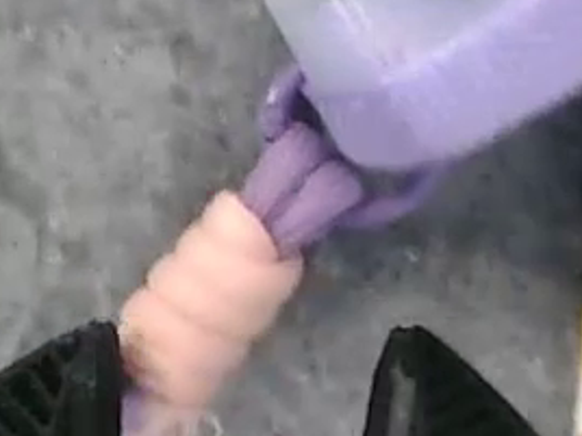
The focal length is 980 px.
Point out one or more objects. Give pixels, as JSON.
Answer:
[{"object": "pink-wrapped purple cord", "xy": [203, 306]}]

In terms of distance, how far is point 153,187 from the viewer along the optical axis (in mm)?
129

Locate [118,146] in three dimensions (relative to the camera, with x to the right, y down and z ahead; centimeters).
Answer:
(-2.3, -0.9, 12.7)

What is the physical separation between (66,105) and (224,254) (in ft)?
0.10

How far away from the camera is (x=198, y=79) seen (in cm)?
12.5

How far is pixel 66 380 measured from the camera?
0.11 metres

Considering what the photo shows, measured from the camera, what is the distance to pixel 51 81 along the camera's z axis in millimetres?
124

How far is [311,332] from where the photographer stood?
0.442 ft

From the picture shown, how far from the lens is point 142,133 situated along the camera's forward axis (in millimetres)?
126

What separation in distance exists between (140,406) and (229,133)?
0.122ft

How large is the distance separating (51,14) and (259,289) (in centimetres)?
4.4

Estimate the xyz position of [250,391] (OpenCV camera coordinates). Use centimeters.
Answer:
(-0.6, 2.4, 13.7)

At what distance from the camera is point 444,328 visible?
13.5cm

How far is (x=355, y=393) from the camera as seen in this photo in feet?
0.45
